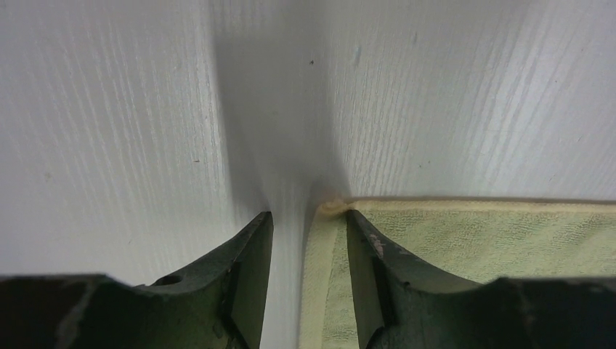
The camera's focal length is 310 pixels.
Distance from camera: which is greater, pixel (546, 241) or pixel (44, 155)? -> Pixel (546, 241)
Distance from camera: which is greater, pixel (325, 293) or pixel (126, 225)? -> Pixel (325, 293)
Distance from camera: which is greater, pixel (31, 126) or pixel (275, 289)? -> Pixel (275, 289)
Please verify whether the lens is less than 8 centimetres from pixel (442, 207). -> No
